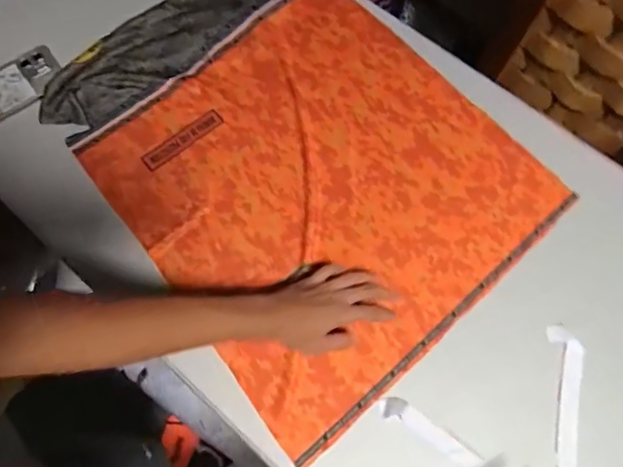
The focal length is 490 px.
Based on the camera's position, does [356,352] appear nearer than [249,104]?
Yes

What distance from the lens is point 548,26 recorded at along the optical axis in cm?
80.2

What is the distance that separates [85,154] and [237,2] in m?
0.325

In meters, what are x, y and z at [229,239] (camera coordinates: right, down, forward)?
(-0.109, 0.008, 0.653)

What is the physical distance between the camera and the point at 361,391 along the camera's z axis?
0.599 metres

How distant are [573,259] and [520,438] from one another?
0.892ft

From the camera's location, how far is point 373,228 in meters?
0.672

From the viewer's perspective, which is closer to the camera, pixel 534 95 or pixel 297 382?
pixel 297 382

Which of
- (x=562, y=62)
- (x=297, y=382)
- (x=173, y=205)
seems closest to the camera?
(x=297, y=382)

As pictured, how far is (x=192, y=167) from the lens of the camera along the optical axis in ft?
2.236

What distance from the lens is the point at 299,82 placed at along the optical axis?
715mm

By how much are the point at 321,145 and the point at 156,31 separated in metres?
0.317

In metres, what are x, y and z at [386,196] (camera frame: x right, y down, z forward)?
(0.104, -0.052, 0.672)

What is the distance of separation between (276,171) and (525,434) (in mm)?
454

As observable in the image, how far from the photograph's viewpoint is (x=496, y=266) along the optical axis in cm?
63.9

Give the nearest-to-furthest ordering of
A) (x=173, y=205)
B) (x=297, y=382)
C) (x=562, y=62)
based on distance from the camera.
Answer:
(x=297, y=382) → (x=173, y=205) → (x=562, y=62)

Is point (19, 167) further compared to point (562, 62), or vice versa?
point (562, 62)

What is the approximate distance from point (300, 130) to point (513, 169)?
30.4 cm

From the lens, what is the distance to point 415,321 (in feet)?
2.066

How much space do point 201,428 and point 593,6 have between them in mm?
1129

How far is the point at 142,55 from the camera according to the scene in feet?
2.383

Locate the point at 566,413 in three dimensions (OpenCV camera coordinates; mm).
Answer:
(300, 211, 587)

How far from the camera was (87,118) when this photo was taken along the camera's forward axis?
0.699 meters
